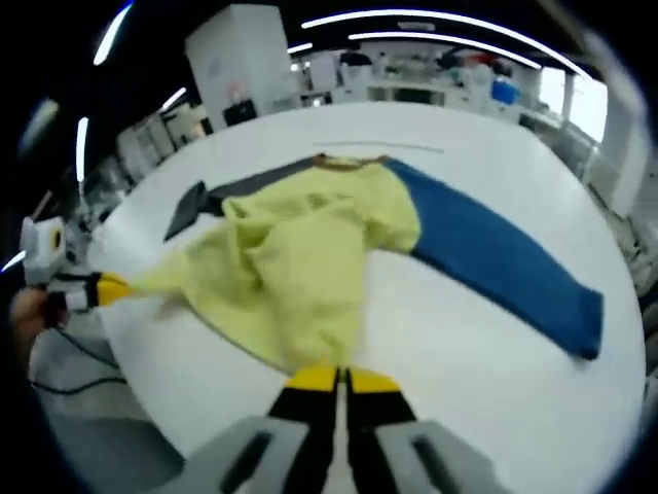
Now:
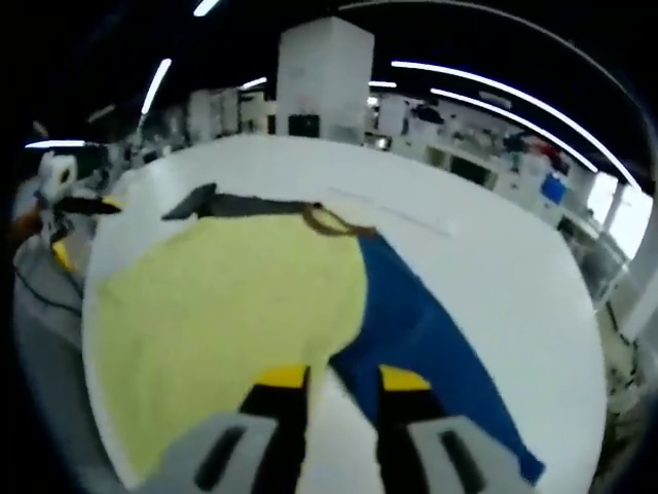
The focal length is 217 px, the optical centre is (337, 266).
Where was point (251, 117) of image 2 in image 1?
[182, 133]
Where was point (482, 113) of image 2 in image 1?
[408, 42]
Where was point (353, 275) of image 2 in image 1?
[393, 193]
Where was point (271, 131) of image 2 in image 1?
[210, 132]
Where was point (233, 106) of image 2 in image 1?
[161, 130]
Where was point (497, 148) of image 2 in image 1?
[431, 70]
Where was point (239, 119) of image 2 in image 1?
[171, 139]
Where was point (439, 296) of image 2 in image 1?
[462, 191]
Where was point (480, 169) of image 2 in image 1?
[425, 92]
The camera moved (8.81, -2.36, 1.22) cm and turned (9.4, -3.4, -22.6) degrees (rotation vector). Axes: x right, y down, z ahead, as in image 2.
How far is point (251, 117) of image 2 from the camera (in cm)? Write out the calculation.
In image 1: (182, 133)
Lens distortion: too large to triangulate
Estimated depth ≈ 411.1 cm
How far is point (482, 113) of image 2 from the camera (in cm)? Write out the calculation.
In image 1: (408, 42)
Lens distortion: too large to triangulate
Estimated depth ≈ 341.7 cm
